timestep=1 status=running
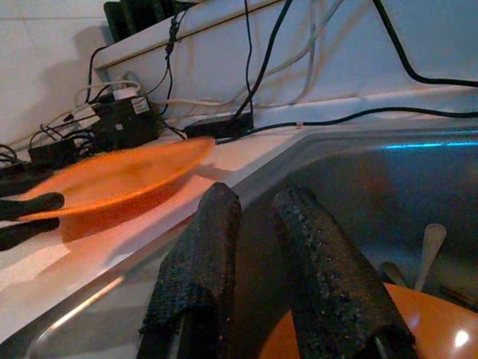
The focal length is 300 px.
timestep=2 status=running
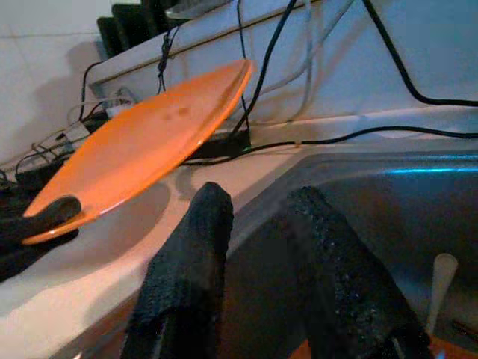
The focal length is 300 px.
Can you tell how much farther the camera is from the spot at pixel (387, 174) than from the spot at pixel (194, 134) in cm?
Approx. 8.8 centimetres
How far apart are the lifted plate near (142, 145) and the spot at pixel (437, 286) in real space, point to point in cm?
Approx. 35.1 centimetres
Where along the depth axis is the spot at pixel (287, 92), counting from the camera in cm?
Approx. 47.5 centimetres
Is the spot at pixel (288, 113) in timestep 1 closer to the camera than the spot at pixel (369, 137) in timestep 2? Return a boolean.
False
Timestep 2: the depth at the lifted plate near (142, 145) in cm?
Approx. 30.5 centimetres
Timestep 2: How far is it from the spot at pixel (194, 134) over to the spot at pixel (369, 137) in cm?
Approx. 27.9 centimetres
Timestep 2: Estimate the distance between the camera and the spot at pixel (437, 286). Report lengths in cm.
Approx. 32.5 centimetres
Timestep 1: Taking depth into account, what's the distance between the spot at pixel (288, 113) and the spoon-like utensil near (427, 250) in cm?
Approx. 29.5 centimetres
